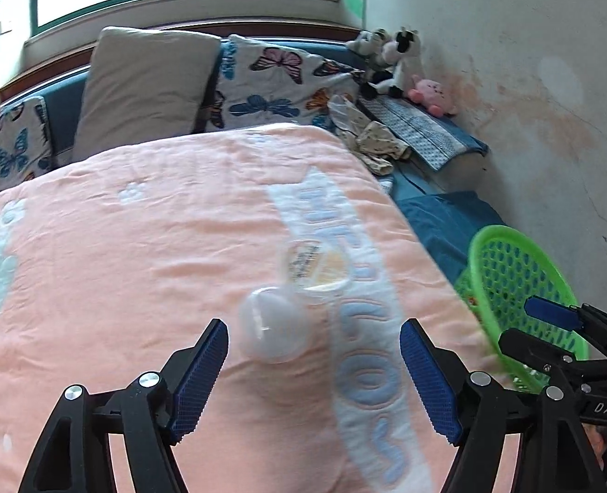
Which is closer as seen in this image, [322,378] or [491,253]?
[322,378]

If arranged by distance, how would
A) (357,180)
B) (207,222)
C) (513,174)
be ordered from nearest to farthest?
(207,222)
(357,180)
(513,174)

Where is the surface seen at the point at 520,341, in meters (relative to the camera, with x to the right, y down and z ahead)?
(0.128, 0.056, 0.126)

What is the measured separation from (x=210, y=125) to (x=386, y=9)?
3.632ft

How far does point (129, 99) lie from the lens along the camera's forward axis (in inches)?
29.92

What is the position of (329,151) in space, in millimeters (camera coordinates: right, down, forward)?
(40, -148, 430)

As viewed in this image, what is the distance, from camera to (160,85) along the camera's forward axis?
2.596ft

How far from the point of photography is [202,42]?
79.6cm

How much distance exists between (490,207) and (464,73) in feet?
1.822

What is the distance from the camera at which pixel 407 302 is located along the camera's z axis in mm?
264

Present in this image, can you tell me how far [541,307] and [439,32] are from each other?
1259 mm

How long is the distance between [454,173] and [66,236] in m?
1.060

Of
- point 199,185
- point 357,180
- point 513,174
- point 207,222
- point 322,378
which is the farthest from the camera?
point 513,174

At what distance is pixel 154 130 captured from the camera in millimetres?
830

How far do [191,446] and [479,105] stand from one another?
1.243 m

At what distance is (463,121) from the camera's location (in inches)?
37.51

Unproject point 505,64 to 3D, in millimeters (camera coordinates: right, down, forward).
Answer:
(718, -660, 675)

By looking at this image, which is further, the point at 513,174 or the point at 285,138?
the point at 513,174

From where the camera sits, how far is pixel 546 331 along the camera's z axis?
334 millimetres

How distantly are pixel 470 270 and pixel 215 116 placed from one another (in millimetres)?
995

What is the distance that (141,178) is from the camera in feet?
1.133

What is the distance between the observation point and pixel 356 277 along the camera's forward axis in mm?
281
